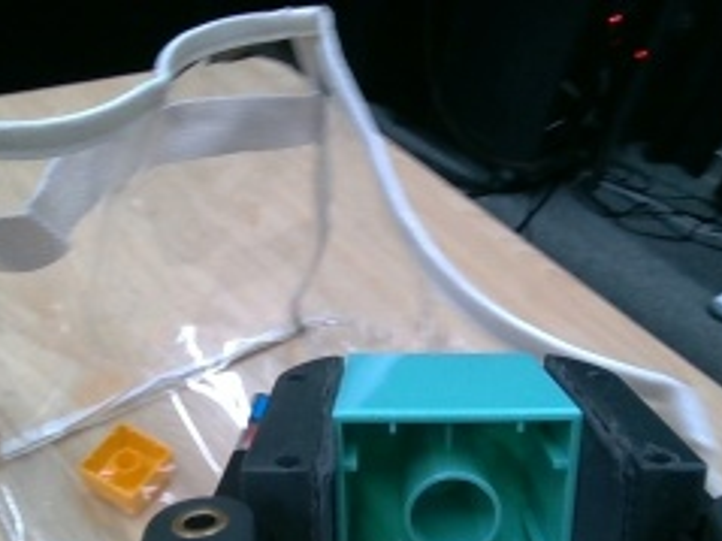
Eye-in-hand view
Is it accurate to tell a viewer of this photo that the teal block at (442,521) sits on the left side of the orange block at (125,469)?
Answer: No.
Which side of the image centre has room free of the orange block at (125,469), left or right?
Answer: Right.
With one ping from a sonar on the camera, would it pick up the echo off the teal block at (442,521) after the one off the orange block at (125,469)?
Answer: No.
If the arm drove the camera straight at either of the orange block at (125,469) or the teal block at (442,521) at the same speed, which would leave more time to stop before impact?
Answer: The orange block.
